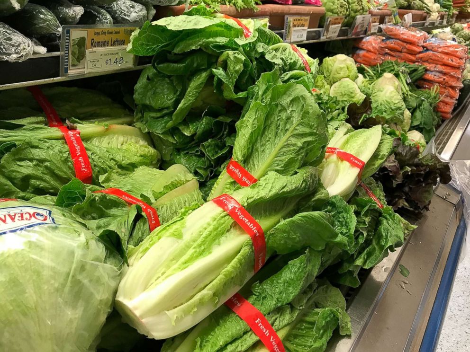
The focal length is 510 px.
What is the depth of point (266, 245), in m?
0.625
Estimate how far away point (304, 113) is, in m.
0.657
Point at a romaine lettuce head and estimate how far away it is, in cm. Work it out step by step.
Pixel: (216, 254)
Edge pixels: (120, 311), (317, 184)
Span in the image = √((317 − 120)² + (311 − 184)²) = 234 px
True span ≈ 27.0 cm
Distance from the camera = focal length × true span ÷ span in the image = 510 × 27.0 ÷ 234 = 58.8 cm
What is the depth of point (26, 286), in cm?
48.4
